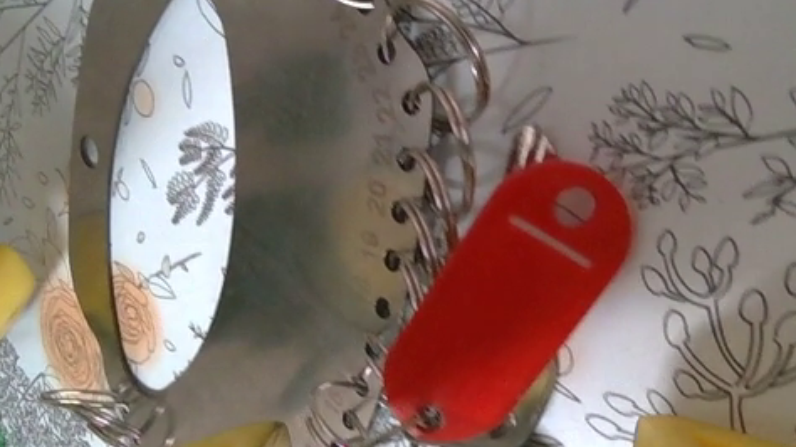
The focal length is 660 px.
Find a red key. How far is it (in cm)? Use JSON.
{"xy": [509, 296], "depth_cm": 9.5}
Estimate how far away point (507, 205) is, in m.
0.094
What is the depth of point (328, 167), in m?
0.127
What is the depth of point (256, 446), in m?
0.081
